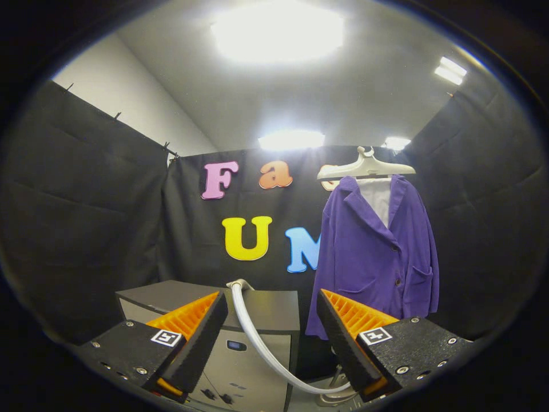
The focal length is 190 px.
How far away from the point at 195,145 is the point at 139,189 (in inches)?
60.33

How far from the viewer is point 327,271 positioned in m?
0.530

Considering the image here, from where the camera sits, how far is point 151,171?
1.137m

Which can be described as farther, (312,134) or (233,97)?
(312,134)

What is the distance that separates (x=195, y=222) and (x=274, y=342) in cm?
100.6

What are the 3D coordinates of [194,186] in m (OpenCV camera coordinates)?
(-0.560, -0.158, 1.223)

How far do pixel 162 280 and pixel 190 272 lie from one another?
22.1 cm

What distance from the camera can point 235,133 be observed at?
278.1 cm

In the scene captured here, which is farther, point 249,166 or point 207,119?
point 207,119

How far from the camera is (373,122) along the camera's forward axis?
2.433 metres

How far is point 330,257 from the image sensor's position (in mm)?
536

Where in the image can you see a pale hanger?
(365, 165)

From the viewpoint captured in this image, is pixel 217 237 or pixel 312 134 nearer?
pixel 217 237

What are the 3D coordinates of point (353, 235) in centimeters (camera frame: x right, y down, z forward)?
(24.2, 10.1, 52.9)

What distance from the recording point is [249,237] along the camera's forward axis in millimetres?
1125

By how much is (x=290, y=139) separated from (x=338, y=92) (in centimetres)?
131.6

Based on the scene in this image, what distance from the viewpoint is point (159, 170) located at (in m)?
1.217

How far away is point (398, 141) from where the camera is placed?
274.1 centimetres
